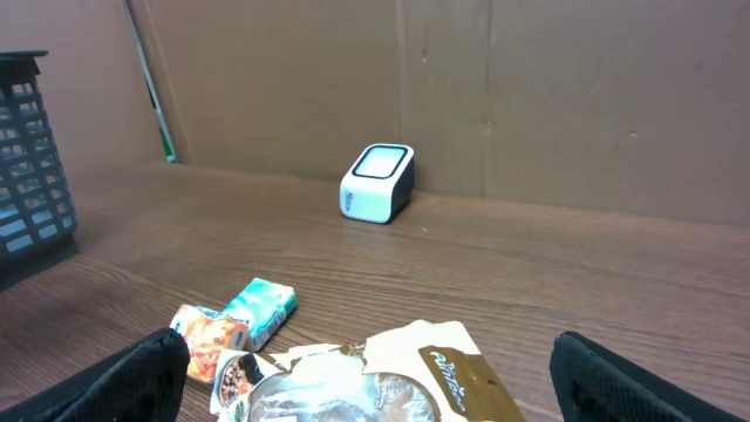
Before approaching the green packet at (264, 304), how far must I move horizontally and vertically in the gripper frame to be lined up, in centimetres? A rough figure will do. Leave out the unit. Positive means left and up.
11, -17
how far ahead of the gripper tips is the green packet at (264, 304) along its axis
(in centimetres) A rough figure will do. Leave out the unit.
23
